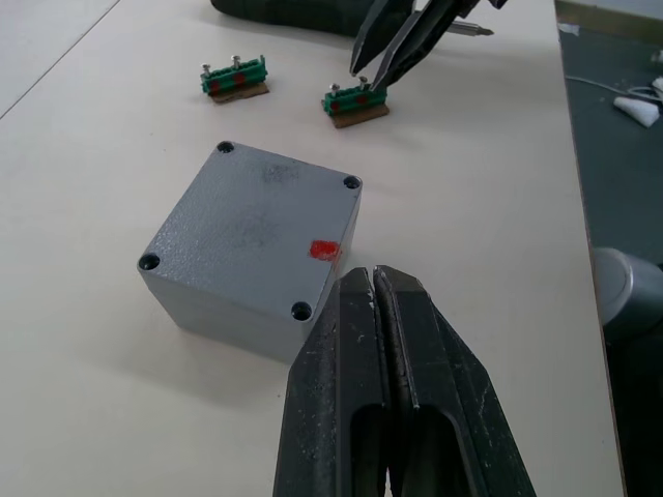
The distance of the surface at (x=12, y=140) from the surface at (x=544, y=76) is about 39.8 cm.
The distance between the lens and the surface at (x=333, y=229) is 16.9 cm.
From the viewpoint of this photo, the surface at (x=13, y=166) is 25.0 cm away.
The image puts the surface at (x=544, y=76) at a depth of 33.3 cm.
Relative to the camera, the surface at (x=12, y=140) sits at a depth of 26.2 cm.
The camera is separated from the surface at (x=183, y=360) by 19.0 cm.
